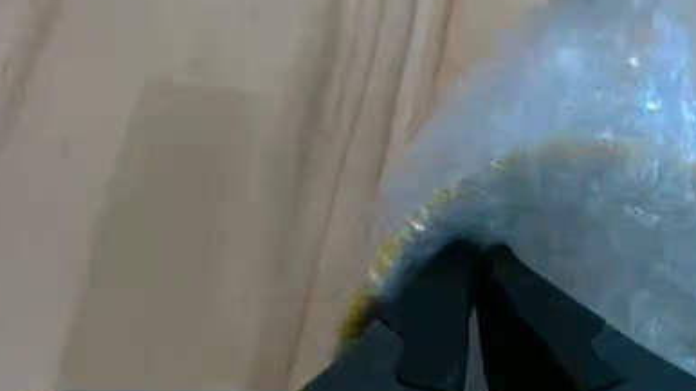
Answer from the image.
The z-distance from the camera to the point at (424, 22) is 16.6 centimetres.
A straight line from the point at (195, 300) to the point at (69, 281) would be 3.2 centimetres long.
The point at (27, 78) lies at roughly 16.7 centimetres from the camera.
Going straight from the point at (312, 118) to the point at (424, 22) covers 4.2 centimetres.
